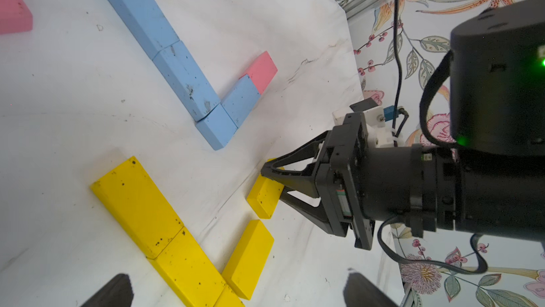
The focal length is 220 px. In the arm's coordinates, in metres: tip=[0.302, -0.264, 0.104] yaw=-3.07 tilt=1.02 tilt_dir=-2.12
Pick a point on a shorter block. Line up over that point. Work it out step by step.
Shorter block: pixel (248, 260)
Where the gripper would land: (159, 267)
Offset right in the picture ~ 0.083 m
Offset up in the picture ~ -0.001 m
Picture right, in the arm's axes = (cos(yaw), sin(yaw)) = (cos(-3.07), sin(-3.07)) = (-0.997, -0.072)
Picture up, in the arm's axes = (-sin(yaw), cos(yaw)) = (0.072, -0.997)
Move = offset right * picture right + offset up * picture up = 0.083 * (-0.997, -0.072) + (-0.001) * (0.072, -0.997) = (-0.083, -0.005) m
Goal = tip + move = (0.302, -0.264) + (-0.083, -0.005) = (0.219, -0.269) m
Distance to move = sqrt((-0.083)**2 + (-0.005)**2) = 0.083 m
Already lined up (within 0.02 m)? 0.083 >= 0.02, so no
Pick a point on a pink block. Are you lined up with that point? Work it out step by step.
Pink block: pixel (260, 69)
Where the gripper would land: (159, 267)
Offset right in the picture ~ 0.102 m
Offset up in the picture ~ 0.197 m
Picture right, in the arm's axes = (cos(yaw), sin(yaw)) = (cos(-3.07), sin(-3.07)) = (-0.997, -0.072)
Picture up, in the arm's axes = (-sin(yaw), cos(yaw)) = (0.072, -0.997)
Move = offset right * picture right + offset up * picture up = 0.102 * (-0.997, -0.072) + 0.197 * (0.072, -0.997) = (-0.088, -0.204) m
Goal = tip + move = (0.302, -0.264) + (-0.088, -0.204) = (0.214, -0.468) m
Distance to move = sqrt((-0.088)**2 + (-0.204)**2) = 0.222 m
Lined up (within 0.02 m)? 0.222 >= 0.02, so no
